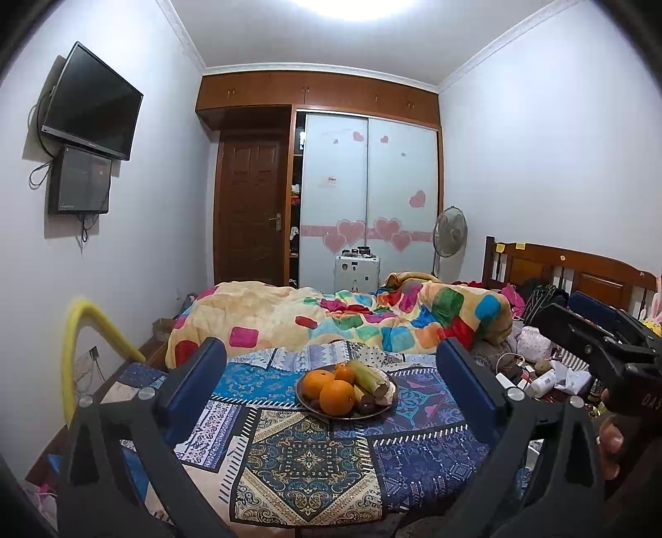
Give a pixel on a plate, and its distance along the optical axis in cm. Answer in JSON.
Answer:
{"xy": [350, 417], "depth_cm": 37.1}

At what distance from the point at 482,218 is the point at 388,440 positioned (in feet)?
6.487

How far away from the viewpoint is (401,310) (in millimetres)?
1163

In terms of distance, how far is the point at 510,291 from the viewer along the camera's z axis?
133.6cm

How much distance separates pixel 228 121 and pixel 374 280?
2.318 metres

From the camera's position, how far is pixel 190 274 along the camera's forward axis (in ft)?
7.583

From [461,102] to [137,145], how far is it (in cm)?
273.0

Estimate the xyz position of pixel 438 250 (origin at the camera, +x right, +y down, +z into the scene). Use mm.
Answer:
(868, -136, 1956)

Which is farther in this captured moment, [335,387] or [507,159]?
[507,159]

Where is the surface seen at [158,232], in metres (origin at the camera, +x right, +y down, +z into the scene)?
(-1.349, -0.266, 1.625)

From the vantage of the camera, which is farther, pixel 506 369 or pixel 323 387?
pixel 506 369

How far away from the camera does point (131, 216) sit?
1.240 meters

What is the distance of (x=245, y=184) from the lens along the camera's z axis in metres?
2.731

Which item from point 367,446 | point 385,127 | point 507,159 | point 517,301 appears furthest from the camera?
point 385,127

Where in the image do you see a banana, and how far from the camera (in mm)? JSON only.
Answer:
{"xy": [368, 378], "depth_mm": 397}

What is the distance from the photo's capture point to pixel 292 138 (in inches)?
84.36

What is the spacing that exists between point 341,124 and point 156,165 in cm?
171.3

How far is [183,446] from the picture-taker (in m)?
0.259

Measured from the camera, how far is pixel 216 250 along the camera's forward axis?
2.798 m
